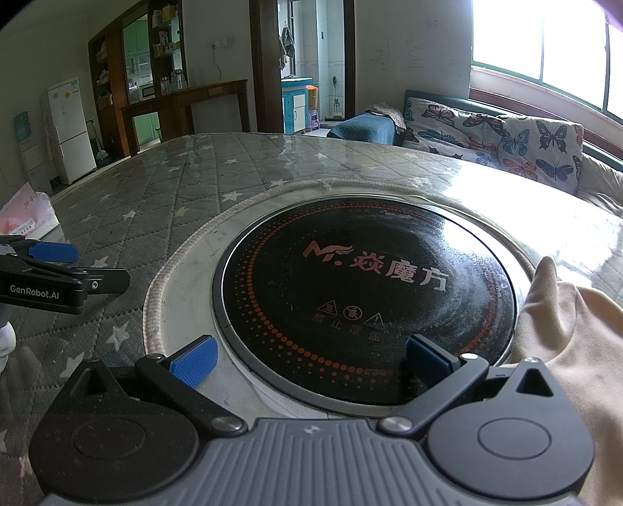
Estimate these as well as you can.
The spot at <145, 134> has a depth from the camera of 326 centimetres.
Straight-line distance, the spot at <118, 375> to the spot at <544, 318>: 20 centimetres.
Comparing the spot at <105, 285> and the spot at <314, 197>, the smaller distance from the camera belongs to the spot at <105, 285>.
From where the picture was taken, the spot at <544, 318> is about 12 centimetres away.
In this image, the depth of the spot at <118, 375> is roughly 7 centimetres.
